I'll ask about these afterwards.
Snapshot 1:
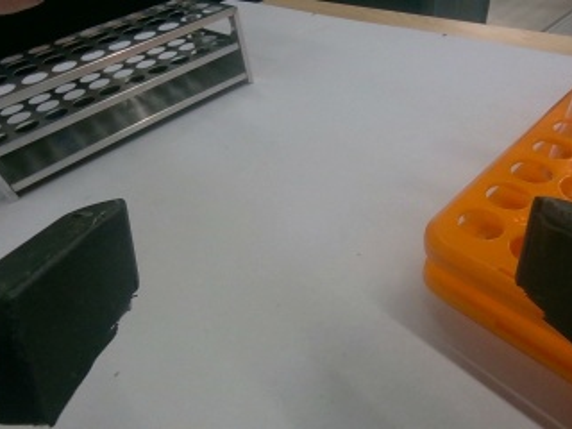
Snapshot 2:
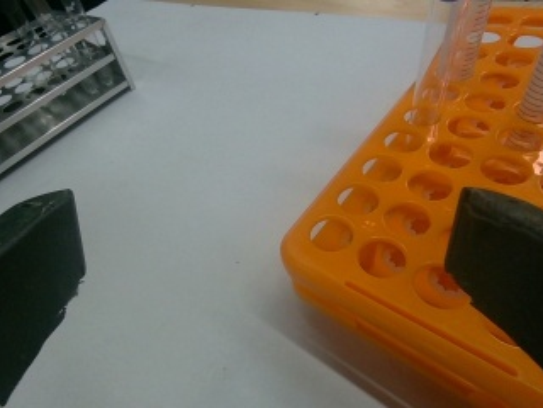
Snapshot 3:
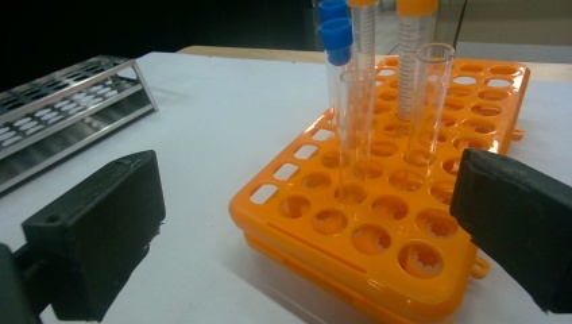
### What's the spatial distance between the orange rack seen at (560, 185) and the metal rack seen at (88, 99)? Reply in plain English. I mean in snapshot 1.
Around 0.339 m, point to point.

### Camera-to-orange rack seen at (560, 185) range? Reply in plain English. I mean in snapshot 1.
The camera is 0.167 m from the orange rack seen at (560, 185).

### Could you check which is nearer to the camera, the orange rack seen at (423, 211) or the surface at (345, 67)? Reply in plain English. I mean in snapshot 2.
The orange rack seen at (423, 211) is closer to the camera.

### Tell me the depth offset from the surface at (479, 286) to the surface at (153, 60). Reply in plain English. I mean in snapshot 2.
Roughly 0.331 m farther from the camera.

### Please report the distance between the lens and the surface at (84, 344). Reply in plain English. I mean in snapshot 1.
I'd estimate 0.068 m.

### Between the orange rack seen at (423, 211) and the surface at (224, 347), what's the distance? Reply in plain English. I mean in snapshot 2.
Straight line: 0.112 m.

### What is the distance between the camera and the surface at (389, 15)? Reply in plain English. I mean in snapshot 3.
2.635 m or so.

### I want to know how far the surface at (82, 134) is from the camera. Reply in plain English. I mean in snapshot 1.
About 0.328 m from the camera.

